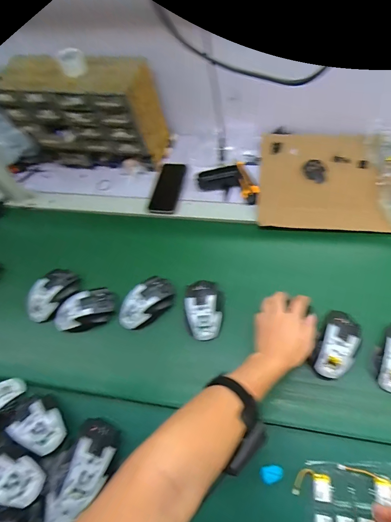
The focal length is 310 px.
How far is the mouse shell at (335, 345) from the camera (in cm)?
52.4
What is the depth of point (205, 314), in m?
0.581
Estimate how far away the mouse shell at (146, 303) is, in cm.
62.1
